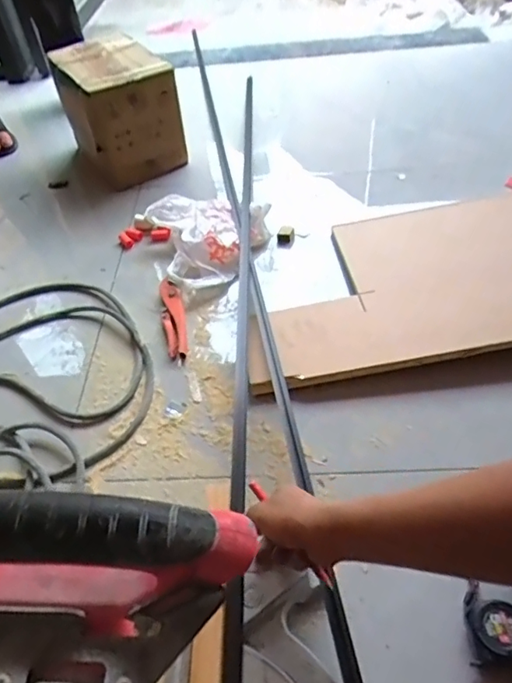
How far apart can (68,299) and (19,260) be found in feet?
0.596

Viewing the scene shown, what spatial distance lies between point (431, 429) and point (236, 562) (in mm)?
558

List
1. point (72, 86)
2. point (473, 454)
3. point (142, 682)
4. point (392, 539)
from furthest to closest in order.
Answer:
1. point (72, 86)
2. point (473, 454)
3. point (392, 539)
4. point (142, 682)

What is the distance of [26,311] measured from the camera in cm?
97.3

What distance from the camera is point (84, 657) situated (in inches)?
11.92

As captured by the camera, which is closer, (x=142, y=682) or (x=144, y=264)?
(x=142, y=682)

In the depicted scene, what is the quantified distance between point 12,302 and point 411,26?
171.9cm

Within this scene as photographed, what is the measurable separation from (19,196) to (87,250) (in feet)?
0.922

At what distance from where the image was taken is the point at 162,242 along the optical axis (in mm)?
1096

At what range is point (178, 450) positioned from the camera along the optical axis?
77.1cm

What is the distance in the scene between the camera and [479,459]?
0.729m

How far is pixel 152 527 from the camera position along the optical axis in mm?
250

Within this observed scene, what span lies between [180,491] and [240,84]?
1342mm

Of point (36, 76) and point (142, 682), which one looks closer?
point (142, 682)

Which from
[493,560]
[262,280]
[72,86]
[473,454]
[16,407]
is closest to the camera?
[493,560]

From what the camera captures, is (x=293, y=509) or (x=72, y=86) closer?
(x=293, y=509)

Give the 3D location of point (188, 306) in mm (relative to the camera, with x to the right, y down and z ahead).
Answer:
(-122, -63, 948)

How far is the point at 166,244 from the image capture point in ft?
3.575

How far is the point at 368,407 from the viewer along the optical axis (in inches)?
30.69

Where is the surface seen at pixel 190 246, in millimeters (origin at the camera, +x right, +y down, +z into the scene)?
(-127, -183, 1009)

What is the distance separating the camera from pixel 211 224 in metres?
1.036

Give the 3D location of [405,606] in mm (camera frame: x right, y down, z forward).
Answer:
(171, 304, 599)

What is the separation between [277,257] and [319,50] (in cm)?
94.4
